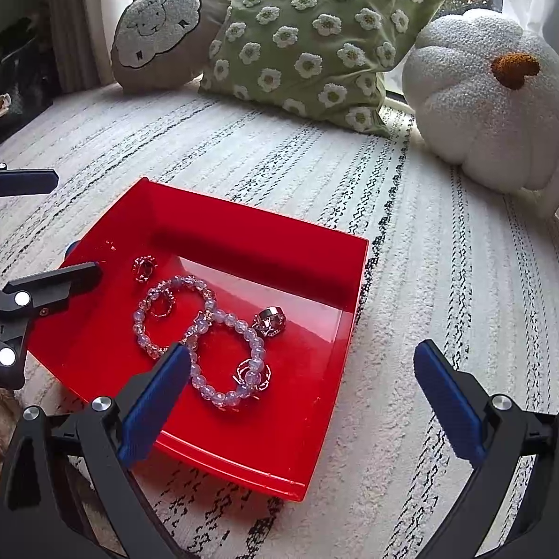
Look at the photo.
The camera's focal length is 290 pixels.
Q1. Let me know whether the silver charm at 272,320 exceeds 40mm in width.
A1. No.

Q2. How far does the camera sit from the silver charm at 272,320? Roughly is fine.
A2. Approximately 8in.

